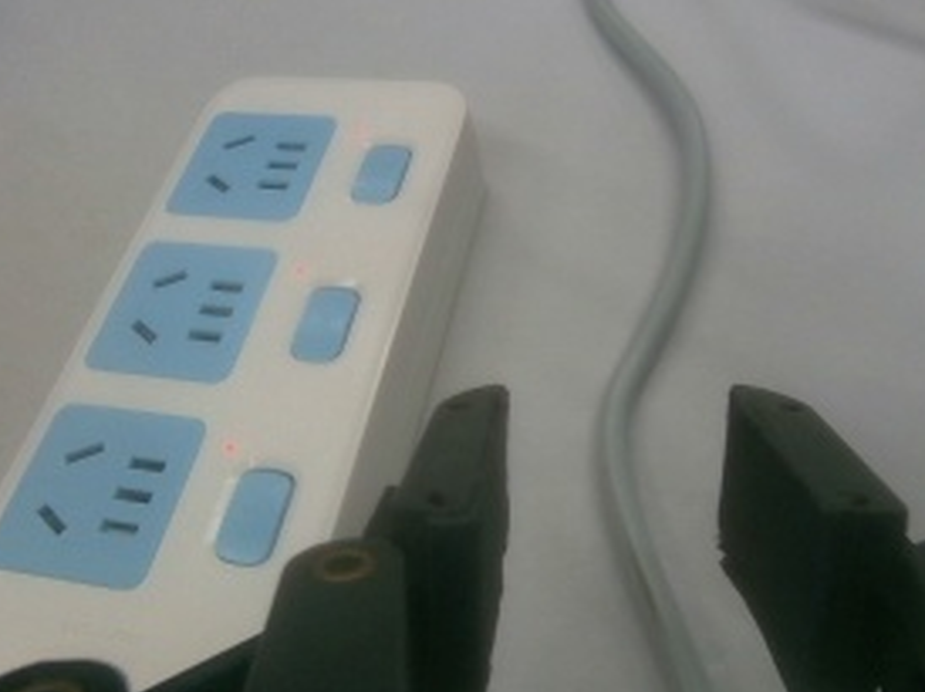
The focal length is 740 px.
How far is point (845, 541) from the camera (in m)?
0.072
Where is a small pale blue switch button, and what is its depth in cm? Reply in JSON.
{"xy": [251, 521], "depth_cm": 13.4}
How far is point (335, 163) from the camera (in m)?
0.174
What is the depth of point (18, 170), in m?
0.226
